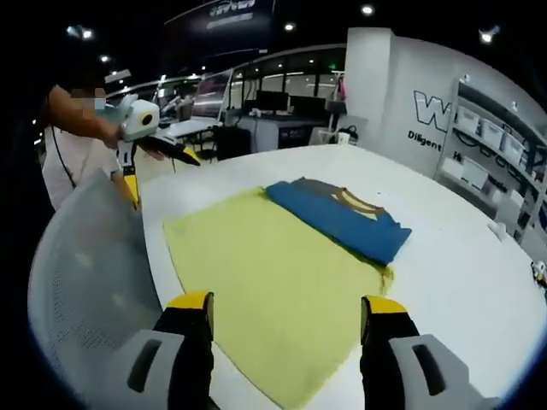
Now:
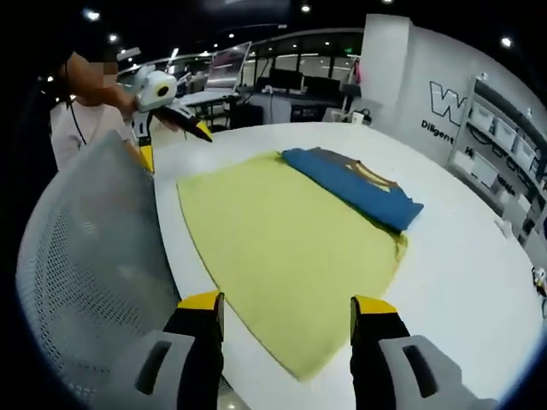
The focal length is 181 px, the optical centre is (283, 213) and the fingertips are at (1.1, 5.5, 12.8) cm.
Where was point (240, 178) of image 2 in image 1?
[225, 219]
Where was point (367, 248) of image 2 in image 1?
[351, 286]
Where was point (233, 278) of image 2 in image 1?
[221, 319]
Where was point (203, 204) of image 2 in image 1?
[190, 248]
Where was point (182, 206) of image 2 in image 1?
[169, 249]
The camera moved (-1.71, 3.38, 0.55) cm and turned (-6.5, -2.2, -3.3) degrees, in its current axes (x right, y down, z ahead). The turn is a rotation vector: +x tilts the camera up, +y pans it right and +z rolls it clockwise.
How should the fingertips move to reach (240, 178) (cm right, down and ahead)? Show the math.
Match in image 1: (225, 219)
Lens distortion: too large to triangulate
Depth by eye ≈ 33.7 cm
Right of the camera ≈ -8.3 cm
Down from the camera ≈ -6.8 cm
Offset = (right, down, depth) - fingertips = (-8.3, -6.8, 33.7) - (1.1, 5.5, 12.8) = (-9.4, -12.3, 20.9) cm
Between the fingers? no
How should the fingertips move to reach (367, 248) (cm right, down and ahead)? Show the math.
Match in image 1: (351, 286)
Lens distortion: too large to triangulate
Depth by eye ≈ 23.3 cm
Right of the camera ≈ 11.8 cm
Down from the camera ≈ 5.1 cm
Offset = (right, down, depth) - fingertips = (11.8, 5.1, 23.3) - (1.1, 5.5, 12.8) = (10.7, -0.4, 10.5) cm
Between the fingers? no
